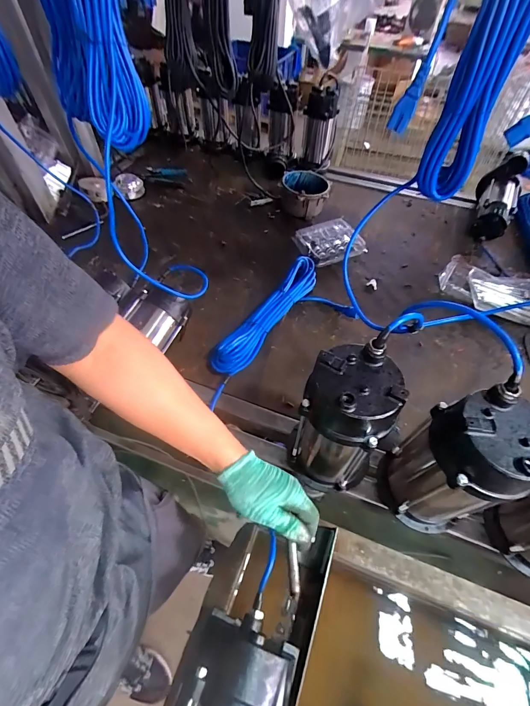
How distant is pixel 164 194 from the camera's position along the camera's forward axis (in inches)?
43.03

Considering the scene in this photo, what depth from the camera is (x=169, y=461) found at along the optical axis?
117.9 cm

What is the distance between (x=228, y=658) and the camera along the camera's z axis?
0.363m

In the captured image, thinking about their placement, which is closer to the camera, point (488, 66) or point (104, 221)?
point (488, 66)

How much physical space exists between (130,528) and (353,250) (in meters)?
0.821

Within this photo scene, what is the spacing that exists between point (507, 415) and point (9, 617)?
0.500 metres

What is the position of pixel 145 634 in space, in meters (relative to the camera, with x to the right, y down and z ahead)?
(-0.364, 0.854, 1.008)

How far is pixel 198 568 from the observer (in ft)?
3.583

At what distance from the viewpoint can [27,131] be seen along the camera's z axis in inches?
35.85

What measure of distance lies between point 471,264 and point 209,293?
2.337 feet

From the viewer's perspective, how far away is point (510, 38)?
1.203 feet

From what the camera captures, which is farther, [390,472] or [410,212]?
[410,212]

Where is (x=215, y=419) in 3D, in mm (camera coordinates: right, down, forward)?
(-65, 88, 435)

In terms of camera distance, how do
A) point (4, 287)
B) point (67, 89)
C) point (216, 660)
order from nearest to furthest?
1. point (4, 287)
2. point (216, 660)
3. point (67, 89)

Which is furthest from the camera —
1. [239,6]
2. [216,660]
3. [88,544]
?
[239,6]

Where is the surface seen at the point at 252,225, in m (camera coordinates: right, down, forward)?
(-0.037, -0.384, 0.997)

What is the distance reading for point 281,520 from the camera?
15.94 inches

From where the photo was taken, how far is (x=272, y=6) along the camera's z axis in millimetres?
533

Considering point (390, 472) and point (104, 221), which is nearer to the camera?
point (390, 472)

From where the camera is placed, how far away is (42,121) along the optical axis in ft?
2.958

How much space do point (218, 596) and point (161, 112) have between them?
1.415 m

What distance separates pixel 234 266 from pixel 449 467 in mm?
682

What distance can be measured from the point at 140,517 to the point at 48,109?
1.050m
